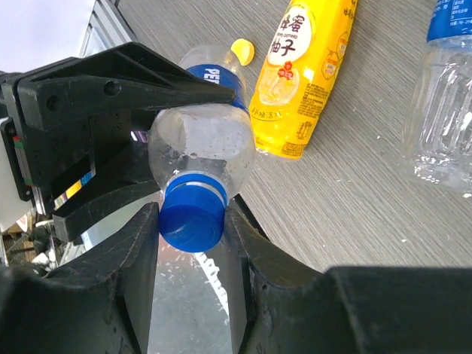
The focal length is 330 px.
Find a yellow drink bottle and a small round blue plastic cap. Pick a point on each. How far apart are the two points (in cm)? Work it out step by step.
Yellow drink bottle: at (305, 56), depth ≈ 28.5 cm
Small round blue plastic cap: at (192, 211), depth ≈ 13.6 cm
Difference across the image ≈ 15.3 cm
Depth difference = 28.5 − 13.6 = 14.9 cm
Distance = √(difference across the image² + depth difference²) = √(15.3² + 14.9²) = 21.4 cm
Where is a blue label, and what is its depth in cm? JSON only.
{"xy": [471, 13], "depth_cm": 19.5}
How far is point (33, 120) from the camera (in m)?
0.152
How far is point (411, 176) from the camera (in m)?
0.280
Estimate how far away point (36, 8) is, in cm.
62.1
